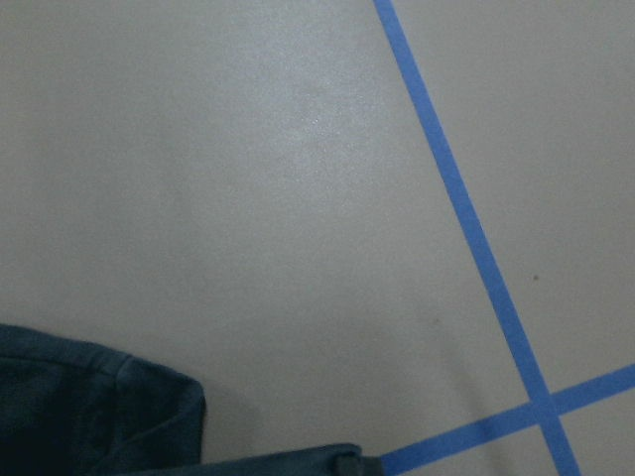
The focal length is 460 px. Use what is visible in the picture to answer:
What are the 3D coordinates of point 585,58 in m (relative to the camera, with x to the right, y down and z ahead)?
(0.149, -0.100, 0.256)

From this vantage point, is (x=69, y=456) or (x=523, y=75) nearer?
(x=69, y=456)

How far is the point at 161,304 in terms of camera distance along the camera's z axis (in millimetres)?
213

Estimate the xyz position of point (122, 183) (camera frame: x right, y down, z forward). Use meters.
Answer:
(-0.097, -0.026, 0.227)

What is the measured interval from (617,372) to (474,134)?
134 mm

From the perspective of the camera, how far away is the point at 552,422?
0.678 ft

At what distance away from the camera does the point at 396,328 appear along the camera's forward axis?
0.704 feet

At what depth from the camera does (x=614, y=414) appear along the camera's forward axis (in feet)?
0.685

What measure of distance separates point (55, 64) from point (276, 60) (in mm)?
117

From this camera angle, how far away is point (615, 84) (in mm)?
252

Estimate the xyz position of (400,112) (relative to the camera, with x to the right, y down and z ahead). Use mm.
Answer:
(43, -66, 243)

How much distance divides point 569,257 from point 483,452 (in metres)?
0.102

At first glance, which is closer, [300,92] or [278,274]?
[278,274]

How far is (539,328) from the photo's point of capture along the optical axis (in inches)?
8.54

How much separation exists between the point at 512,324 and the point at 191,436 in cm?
15.3

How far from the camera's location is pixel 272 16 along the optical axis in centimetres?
25.6

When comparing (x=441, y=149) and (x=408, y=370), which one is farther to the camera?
(x=441, y=149)

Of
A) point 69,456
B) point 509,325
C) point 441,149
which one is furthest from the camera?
point 441,149

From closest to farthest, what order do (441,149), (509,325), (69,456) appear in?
(69,456)
(509,325)
(441,149)

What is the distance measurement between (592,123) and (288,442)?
0.225 meters

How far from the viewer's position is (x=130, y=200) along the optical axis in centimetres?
22.5

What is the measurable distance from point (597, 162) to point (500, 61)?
0.075 meters

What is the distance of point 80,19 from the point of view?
0.249m
